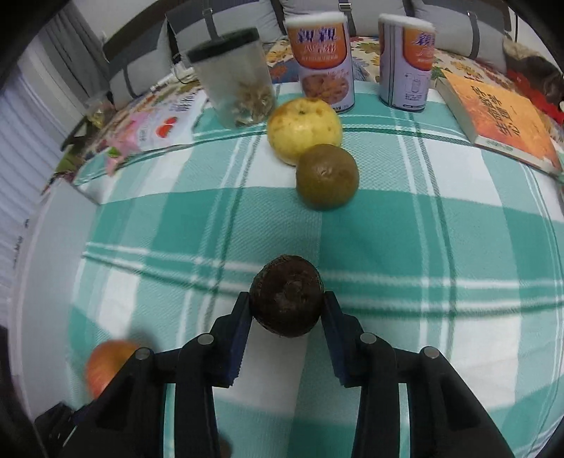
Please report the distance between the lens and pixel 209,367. 2.6in
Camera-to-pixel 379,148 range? 7.0in
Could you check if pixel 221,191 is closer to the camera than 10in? yes
